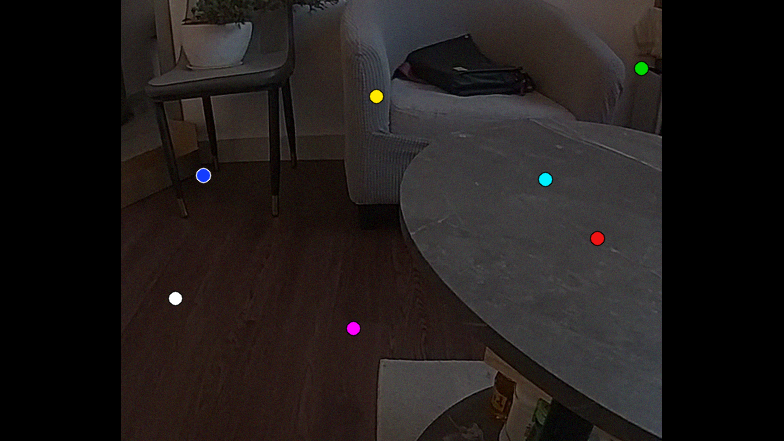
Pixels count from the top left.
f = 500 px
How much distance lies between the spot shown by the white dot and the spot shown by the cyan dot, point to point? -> Roughly 0.973 m
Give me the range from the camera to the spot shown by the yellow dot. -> Roughly 1.154 m
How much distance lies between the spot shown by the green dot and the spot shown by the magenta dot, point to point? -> Roughly 1.400 m
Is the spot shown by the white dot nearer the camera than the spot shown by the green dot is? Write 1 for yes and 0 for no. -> 1
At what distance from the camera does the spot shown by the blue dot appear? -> Roughly 1.783 m
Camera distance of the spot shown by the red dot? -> Roughly 0.297 m
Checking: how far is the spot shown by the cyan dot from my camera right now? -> Roughly 0.378 m
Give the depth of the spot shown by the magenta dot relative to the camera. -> Roughly 1.012 m
